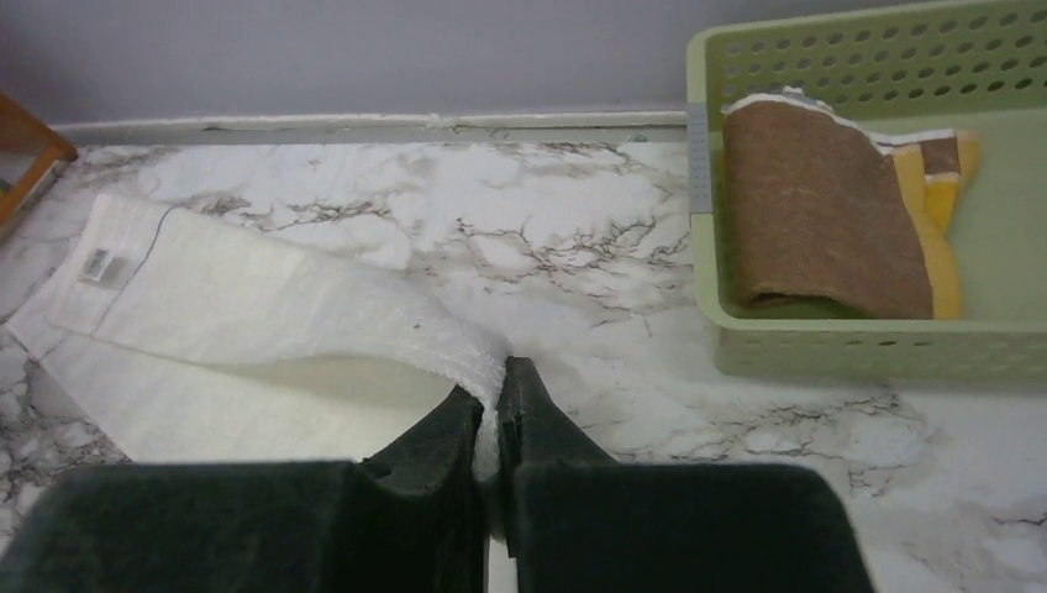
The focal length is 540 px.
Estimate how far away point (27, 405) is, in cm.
42.2
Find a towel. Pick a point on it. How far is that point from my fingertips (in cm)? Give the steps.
Where the fingertips would meet: at (502, 366), depth ≈ 14.9 cm
Towel: at (841, 192), depth ≈ 29.1 cm
Forward = object depth − fingertip depth = 29.1 − 14.9 = 14.2 cm
Right of the fingertips ≈ 17.9 cm
Down from the fingertips ≈ -7.8 cm
Straight-line distance = √(forward² + right² + down²) = √(14.2² + 17.9² + (-7.8)²) = 24.1 cm
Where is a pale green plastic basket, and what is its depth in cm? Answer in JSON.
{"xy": [936, 64], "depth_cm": 32.8}
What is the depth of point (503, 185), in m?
0.420
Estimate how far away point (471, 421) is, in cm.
9.6
